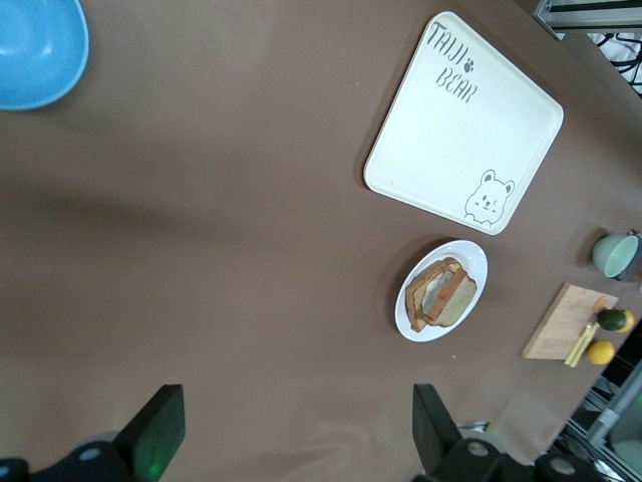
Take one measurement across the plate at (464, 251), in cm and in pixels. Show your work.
True size: about 22.2 cm
Edges: (401, 333), (481, 248)
Size in the image = sqrt((481 - 401)^2 + (333 - 248)^2) = 117 px
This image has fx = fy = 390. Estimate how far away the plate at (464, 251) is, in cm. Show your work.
Distance from the camera = focal length * true size / size in the image = 390 * 22.2 / 117 = 74.0 cm
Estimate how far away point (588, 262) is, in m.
1.036
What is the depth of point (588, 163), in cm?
84.0
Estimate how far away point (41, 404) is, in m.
0.504
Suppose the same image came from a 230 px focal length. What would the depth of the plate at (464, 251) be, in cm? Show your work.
Distance from the camera = focal length * true size / size in the image = 230 * 22.2 / 117 = 43.6 cm
